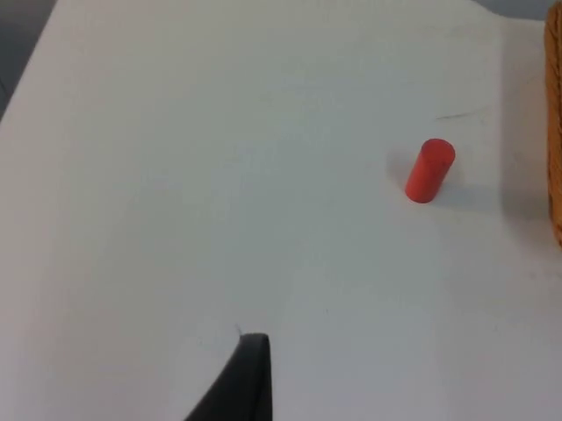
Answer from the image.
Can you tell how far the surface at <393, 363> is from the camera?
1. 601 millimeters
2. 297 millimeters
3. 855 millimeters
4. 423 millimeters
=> 4.
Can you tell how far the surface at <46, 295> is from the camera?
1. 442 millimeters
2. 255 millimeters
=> 1.
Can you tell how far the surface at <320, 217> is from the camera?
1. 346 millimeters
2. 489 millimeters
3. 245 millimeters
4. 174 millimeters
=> 2.
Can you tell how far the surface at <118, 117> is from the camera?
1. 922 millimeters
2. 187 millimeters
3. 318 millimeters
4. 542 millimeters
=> 4.
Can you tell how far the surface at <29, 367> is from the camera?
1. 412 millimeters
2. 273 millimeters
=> 1.
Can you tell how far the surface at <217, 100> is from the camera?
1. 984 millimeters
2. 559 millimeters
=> 2.
